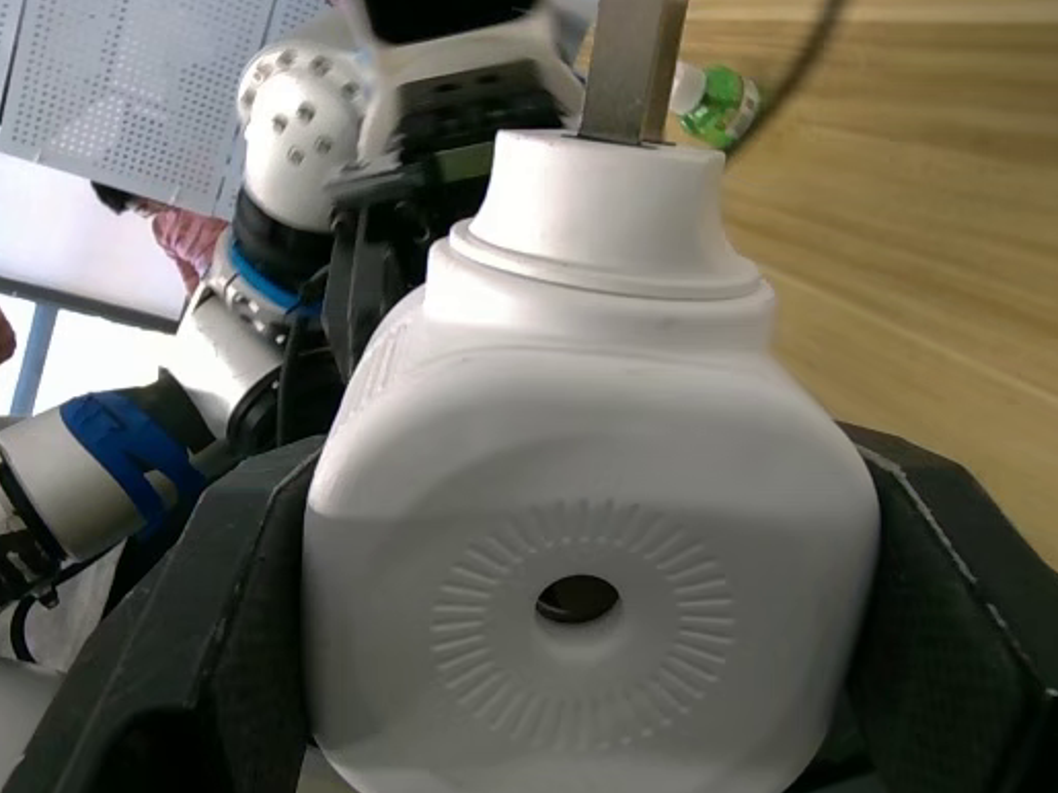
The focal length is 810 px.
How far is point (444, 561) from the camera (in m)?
0.07
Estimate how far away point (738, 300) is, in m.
0.08
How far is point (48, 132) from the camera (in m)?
1.30
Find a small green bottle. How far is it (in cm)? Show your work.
Position in the image: (715, 103)
Endpoints: (695, 135), (728, 69)
Apparent size = sqrt((728 - 695)^2 + (135 - 69)^2) = 74 px
Physical size: about 4.3 cm
Depth = focal length * physical size / apparent size = 810 * 4.3 / 74 = 47.1 cm
